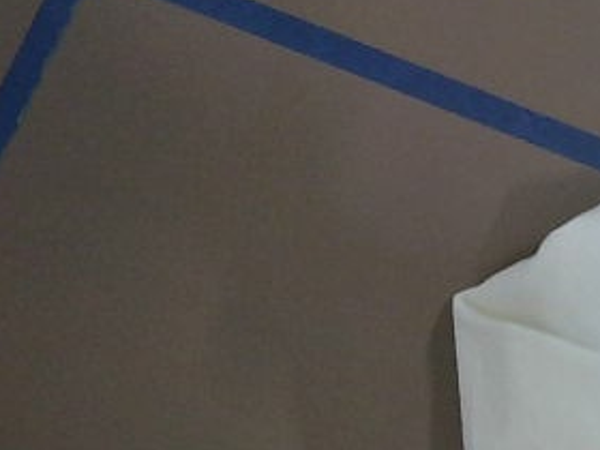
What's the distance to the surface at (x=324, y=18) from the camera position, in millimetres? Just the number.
302
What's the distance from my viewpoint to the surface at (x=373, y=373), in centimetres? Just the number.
28.4
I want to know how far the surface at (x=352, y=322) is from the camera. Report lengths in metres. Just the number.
0.287
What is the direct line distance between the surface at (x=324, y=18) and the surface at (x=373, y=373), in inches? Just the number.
4.2
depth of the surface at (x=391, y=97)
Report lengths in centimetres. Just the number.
29.8
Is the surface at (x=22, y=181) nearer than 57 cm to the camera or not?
Yes
